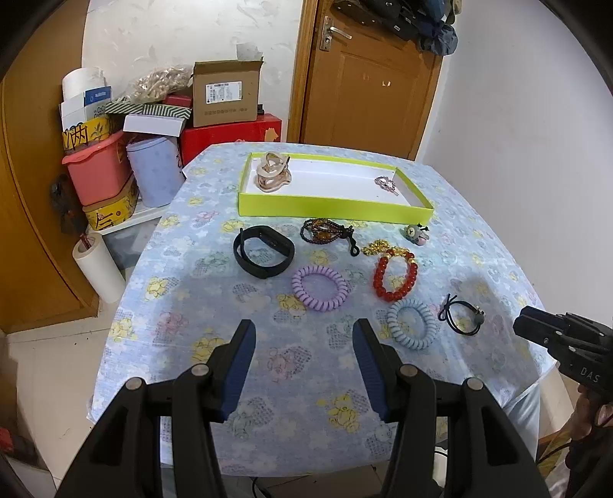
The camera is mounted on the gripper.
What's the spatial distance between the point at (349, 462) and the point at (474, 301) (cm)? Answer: About 23.0 centimetres, straight-line.
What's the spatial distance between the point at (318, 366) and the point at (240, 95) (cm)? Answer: About 88.0 centimetres, straight-line.
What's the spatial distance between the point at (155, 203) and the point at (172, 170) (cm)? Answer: About 14.2 centimetres, straight-line.
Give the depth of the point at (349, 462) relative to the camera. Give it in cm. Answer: The point at (349, 462) sits about 11.4 centimetres away.
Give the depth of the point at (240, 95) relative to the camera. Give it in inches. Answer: That's 26.4 inches.
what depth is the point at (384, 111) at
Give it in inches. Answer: I'd estimate 41.1 inches.
